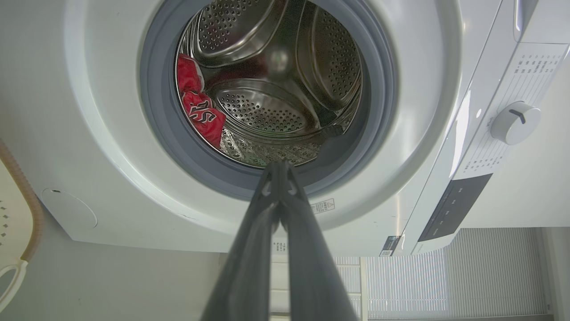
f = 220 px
1. What's the z-distance of the surface at (227, 20) from the camera? [centimeters]
59.0 cm
2. Is the surface at (164, 166) at less than 20 cm from the camera?
no
3. What is the distance between the surface at (227, 20) and the surface at (68, 161), measured point to point? [centimeters]
48.7 cm
4. The surface at (456, 116) closer than 20 cm to the lens?
no
5. How far into the scene is the surface at (68, 161), counting from the camera? [centimeters]
34.8 cm
6. How far does the surface at (299, 12) sit from the surface at (164, 166)? [centimeters]
49.1 cm
7. Estimate the distance between the camera and the surface at (157, 261). [centimeters]
83.6 cm
8. Which is further off, the surface at (473, 96) or the surface at (299, 12)?
the surface at (299, 12)
